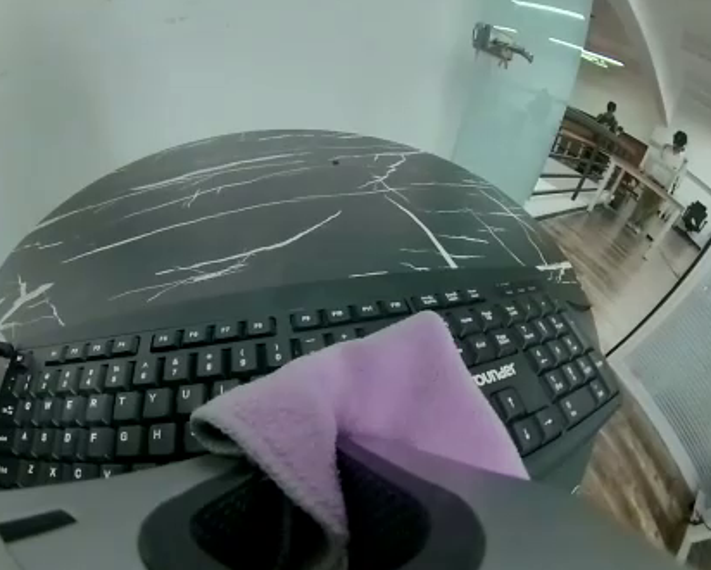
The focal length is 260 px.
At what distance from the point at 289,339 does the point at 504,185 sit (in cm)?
128.0

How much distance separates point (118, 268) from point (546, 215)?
9.410 feet

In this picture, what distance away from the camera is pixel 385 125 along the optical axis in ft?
2.441

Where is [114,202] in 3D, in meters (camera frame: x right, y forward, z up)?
(-0.351, 0.286, 0.134)

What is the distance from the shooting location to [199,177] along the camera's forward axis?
13.71 inches

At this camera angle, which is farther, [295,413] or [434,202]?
[434,202]

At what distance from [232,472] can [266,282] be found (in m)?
0.154

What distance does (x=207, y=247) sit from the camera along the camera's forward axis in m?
0.224

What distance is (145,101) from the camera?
0.386 meters

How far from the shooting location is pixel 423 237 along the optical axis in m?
0.275

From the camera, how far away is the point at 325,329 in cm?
14.8

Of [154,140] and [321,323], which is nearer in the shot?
[321,323]

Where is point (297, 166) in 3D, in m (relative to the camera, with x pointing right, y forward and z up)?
(-0.087, 0.393, 0.189)

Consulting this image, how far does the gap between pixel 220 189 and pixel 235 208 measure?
6.9 cm

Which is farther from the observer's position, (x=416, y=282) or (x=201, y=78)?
(x=201, y=78)

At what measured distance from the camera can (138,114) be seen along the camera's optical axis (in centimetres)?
39.2

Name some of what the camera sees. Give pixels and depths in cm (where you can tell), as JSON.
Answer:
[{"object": "cloth", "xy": [363, 386]}, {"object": "keyboard", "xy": [151, 382], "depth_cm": 10.4}]

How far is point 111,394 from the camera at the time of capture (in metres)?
0.094
